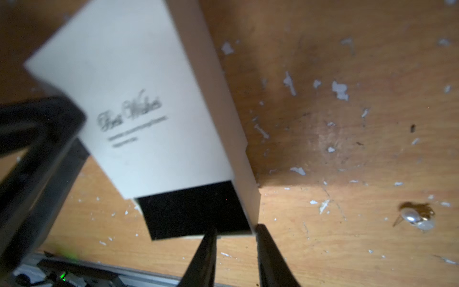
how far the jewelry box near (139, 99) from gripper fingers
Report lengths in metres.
Around 0.085 metres to the jewelry box near (139, 99).

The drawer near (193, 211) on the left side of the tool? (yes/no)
Yes

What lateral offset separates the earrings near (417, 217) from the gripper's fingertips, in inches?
Should be 4.1 inches right.

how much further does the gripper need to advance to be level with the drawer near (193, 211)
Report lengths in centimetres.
About 0.5 centimetres.

